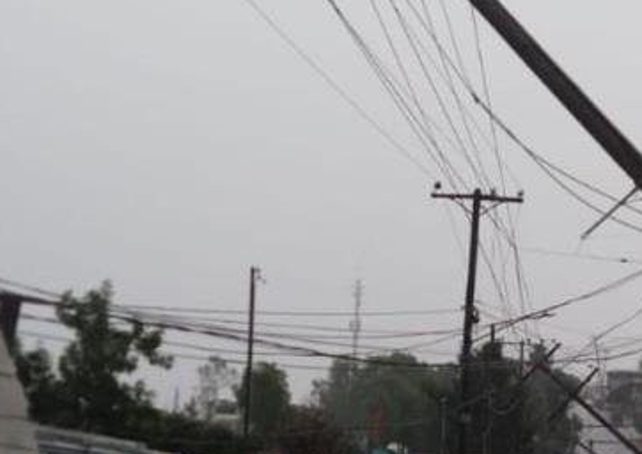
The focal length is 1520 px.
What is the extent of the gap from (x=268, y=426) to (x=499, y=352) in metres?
14.5

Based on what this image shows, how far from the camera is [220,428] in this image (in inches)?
1972

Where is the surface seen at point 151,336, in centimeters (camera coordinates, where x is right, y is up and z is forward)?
(-511, -329, 4591)

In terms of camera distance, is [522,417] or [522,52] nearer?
[522,52]

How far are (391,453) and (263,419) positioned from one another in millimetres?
19886

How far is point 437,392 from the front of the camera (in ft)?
236

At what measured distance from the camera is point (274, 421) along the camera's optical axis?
72824 millimetres

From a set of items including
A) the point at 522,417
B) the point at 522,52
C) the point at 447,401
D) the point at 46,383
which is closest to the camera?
the point at 522,52

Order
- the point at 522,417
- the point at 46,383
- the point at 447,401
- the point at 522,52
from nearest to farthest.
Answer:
the point at 522,52 < the point at 46,383 < the point at 447,401 < the point at 522,417

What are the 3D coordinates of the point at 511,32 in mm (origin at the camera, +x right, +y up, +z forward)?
(2253, 2295, 17904)

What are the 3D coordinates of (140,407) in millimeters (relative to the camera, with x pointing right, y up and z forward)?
(-5472, -5477, 46249)

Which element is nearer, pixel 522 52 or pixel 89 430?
pixel 522 52

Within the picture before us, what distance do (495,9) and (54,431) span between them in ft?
43.4

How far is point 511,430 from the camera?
3117 inches

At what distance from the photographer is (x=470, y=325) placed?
46404mm

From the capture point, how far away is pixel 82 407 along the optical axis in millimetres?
45780

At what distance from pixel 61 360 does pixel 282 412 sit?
27340 mm

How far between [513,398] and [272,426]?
2001 cm

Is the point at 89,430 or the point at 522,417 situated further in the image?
the point at 522,417

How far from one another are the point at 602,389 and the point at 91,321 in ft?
81.6

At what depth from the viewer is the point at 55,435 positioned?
90.2 feet

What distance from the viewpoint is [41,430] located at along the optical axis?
88.8ft

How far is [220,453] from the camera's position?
47288 mm
